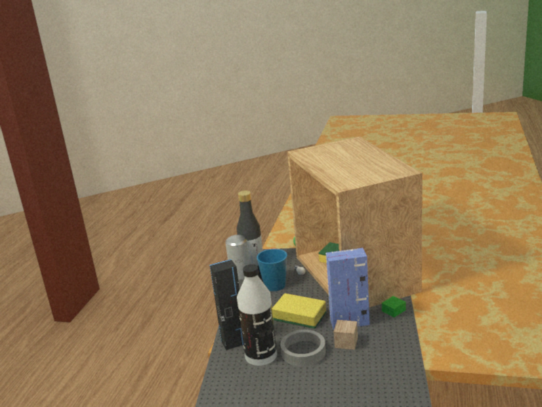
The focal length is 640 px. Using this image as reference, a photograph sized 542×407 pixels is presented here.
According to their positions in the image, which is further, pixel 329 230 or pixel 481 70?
pixel 481 70

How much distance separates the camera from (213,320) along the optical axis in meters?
2.699

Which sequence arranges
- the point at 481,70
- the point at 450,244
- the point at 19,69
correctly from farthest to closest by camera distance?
the point at 481,70 → the point at 19,69 → the point at 450,244

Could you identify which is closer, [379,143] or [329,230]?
[329,230]

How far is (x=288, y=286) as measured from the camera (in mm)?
1588

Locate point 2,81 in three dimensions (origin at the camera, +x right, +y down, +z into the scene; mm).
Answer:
(-993, -449, 2355)

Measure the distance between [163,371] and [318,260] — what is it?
104.1 cm

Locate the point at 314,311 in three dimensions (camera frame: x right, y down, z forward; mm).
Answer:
(97, 240, 1422)

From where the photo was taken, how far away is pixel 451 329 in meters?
1.370

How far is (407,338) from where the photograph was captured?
1353 millimetres

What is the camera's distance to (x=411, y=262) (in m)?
1.468

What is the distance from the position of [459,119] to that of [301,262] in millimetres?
1311

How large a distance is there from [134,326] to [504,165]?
161.7cm

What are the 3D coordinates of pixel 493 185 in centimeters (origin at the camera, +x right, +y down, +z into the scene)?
(70.8, -5.7, 202.9)

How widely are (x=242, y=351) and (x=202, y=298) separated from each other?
1524 millimetres

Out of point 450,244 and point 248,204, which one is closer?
point 248,204

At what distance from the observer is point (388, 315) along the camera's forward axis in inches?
56.51

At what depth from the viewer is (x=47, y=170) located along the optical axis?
2.602m

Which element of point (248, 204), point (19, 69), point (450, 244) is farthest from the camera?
point (19, 69)

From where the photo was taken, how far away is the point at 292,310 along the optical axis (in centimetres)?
143.3

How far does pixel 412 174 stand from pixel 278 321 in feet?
1.466

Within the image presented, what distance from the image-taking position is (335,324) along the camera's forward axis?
4.591 feet

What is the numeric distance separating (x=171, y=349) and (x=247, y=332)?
4.381ft
